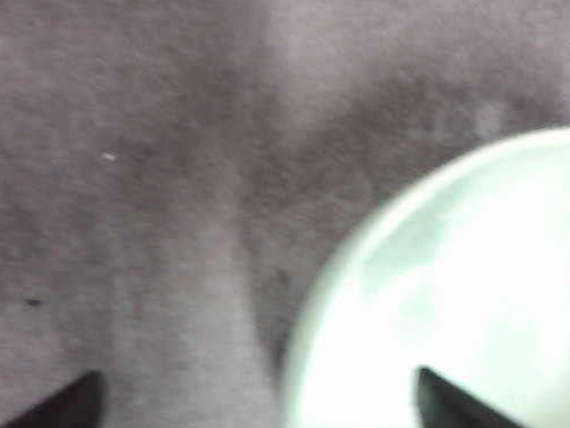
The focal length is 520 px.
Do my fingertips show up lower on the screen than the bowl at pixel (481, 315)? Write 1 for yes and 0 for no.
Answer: 1
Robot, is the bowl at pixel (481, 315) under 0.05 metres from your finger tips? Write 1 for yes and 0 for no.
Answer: 0
